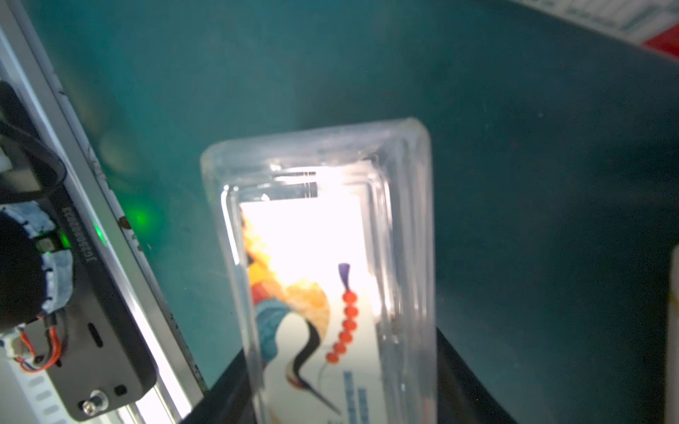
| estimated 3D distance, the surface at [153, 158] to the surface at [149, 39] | 5.8 cm |
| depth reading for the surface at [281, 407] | 6.3 cm |
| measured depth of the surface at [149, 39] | 12.4 cm |
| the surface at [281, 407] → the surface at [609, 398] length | 14.2 cm |
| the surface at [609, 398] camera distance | 10.4 cm |
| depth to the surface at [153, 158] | 13.3 cm |
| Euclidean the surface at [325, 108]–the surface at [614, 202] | 12.3 cm |
